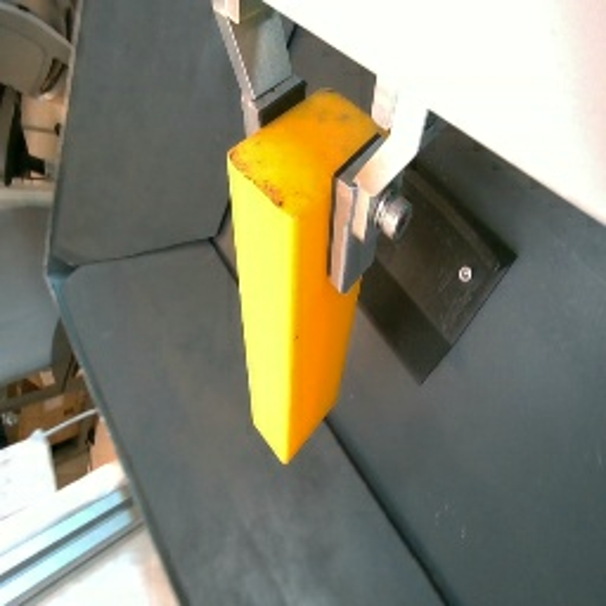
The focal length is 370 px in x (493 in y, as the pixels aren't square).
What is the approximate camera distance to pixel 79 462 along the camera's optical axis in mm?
2602

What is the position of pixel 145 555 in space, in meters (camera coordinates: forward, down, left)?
(0.462, 0.239, 0.190)

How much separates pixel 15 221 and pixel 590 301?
1271mm

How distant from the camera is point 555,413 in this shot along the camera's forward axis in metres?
0.289

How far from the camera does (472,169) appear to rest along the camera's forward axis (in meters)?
0.309

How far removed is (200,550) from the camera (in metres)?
0.388

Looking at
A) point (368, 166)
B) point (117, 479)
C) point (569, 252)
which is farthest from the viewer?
point (117, 479)

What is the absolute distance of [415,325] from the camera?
1.099 feet

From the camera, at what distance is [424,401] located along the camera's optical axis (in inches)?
13.94

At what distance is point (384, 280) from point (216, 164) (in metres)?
0.243

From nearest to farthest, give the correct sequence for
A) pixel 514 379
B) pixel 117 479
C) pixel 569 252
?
pixel 569 252
pixel 514 379
pixel 117 479

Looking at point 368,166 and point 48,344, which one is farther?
point 48,344

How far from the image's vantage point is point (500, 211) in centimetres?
29.9

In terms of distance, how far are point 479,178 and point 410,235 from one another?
0.216 ft

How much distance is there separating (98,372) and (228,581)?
0.251 metres

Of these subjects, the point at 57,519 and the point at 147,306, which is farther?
the point at 147,306

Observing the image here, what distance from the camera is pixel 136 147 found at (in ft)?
1.496

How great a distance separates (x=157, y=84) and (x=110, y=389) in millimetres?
282

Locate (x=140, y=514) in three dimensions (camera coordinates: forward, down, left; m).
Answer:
(0.413, 0.179, 0.175)

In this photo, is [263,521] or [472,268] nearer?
[472,268]

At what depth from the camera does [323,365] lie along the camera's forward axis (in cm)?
19.1

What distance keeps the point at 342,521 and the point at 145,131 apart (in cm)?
40.7

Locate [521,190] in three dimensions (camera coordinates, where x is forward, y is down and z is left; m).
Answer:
(0.289, -0.067, -0.178)
